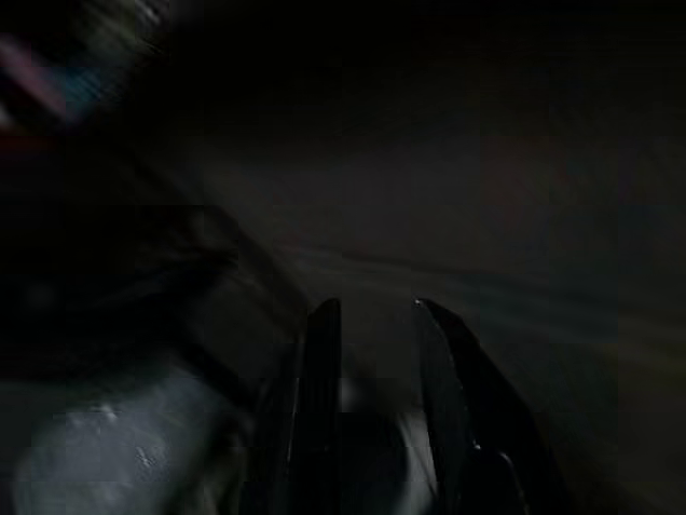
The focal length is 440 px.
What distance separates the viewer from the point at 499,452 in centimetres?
6.5

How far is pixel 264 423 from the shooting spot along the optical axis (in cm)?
7.1

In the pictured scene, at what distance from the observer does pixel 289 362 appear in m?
0.08

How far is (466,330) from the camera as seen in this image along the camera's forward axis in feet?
0.30

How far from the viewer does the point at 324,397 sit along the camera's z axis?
74 mm

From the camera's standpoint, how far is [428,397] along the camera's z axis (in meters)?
0.09

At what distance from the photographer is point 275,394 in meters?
0.07
